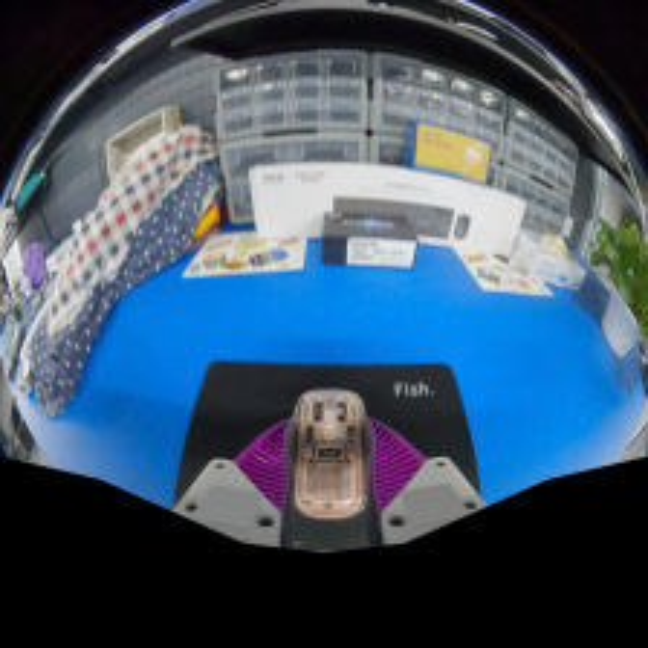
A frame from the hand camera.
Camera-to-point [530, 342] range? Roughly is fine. roughly 27 centimetres
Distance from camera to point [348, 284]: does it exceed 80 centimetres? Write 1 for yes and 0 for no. 0
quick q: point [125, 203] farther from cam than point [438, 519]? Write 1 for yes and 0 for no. 1
